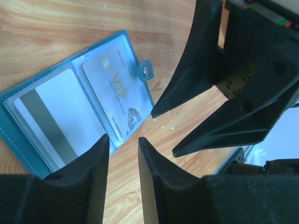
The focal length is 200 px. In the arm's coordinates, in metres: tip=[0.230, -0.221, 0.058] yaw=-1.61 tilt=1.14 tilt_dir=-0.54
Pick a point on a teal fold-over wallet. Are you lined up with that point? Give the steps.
Teal fold-over wallet: at (5, 122)
Going straight down, the gripper lands at: (90, 135)
Offset right in the picture ≈ -0.066 m
Offset up in the picture ≈ 0.011 m
Picture right, in the arm's axes = (cos(yaw), sin(yaw)) = (cos(-1.61), sin(-1.61)) = (-0.039, -0.999)
Picture up, in the arm's axes = (-sin(yaw), cos(yaw)) = (0.999, -0.039)
Move = offset right * picture right + offset up * picture up = -0.066 * (-0.039, -0.999) + 0.011 * (0.999, -0.039) = (0.014, 0.066) m
New position = tip + move = (0.230, -0.221) + (0.014, 0.066) = (0.244, -0.155) m
Distance to move = sqrt(0.014^2 + 0.066^2) = 0.067 m
Lined up (within 0.02 m)? 0.067 >= 0.02, so no
